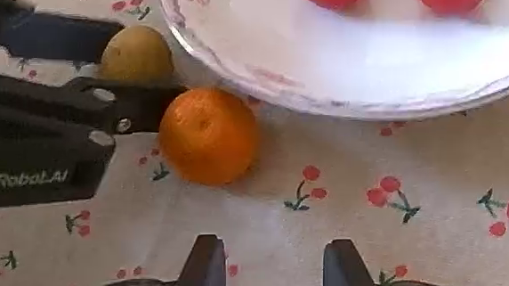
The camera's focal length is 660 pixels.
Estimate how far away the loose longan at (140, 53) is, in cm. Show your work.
Physical span ≈ 2.6 cm
Edges: (104, 51), (172, 56)
Apparent span = √((172 - 104)² + (56 - 51)²) = 68 px
Distance from the camera = focal length · physical span / apparent span = 660 · 2.6 / 68 = 25.2 cm
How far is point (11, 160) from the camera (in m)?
0.16
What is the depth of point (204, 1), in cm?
26.0
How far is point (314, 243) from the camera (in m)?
0.21
